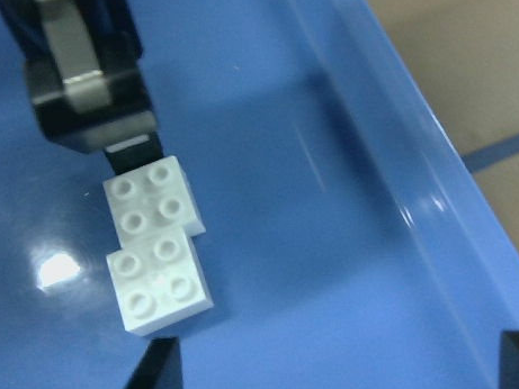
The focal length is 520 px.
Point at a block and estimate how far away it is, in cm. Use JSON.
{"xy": [157, 276], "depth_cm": 20.6}
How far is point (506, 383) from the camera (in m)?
0.14
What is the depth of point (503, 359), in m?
0.14
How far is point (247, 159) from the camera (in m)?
0.25
